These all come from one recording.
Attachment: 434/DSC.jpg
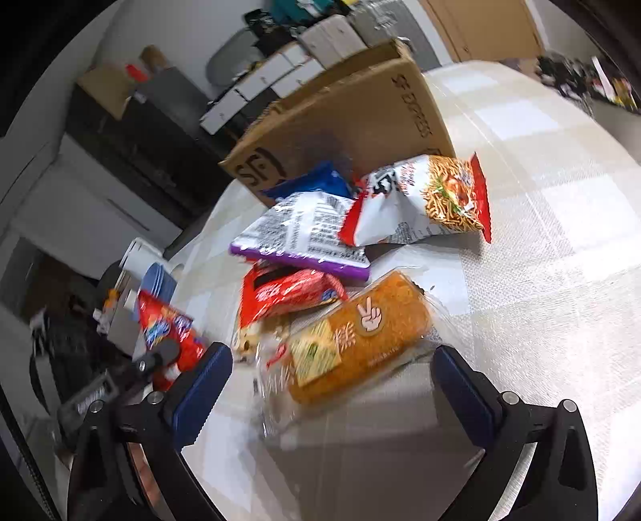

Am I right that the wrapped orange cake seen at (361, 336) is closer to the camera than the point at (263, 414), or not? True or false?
True
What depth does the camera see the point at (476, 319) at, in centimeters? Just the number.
12.5
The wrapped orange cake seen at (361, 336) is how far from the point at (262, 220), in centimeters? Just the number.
10.6
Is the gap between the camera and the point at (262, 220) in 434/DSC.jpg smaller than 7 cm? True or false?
False
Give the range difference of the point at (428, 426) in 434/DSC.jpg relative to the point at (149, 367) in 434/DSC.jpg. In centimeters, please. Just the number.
-5.0
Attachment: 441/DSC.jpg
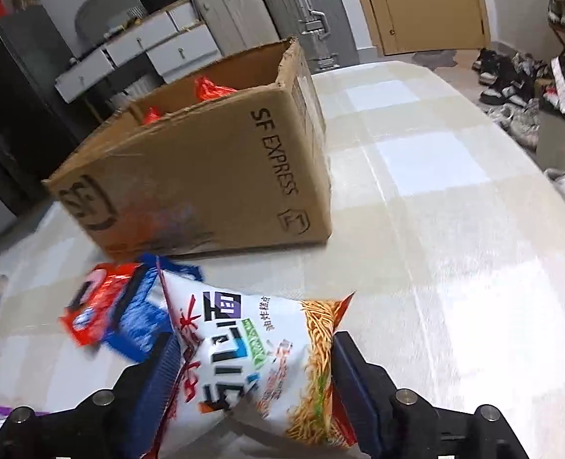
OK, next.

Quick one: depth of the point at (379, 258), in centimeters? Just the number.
19.1
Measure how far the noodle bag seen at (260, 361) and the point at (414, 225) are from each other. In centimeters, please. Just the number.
15.1
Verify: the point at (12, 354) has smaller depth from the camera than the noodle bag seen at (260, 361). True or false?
False
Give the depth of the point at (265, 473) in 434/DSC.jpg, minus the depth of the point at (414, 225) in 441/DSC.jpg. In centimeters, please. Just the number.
-5.8
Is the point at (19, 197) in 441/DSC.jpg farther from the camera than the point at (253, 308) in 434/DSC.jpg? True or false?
True
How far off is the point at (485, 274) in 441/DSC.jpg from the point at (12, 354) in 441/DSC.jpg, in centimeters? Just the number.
47.7
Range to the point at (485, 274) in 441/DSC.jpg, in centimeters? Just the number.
15.6
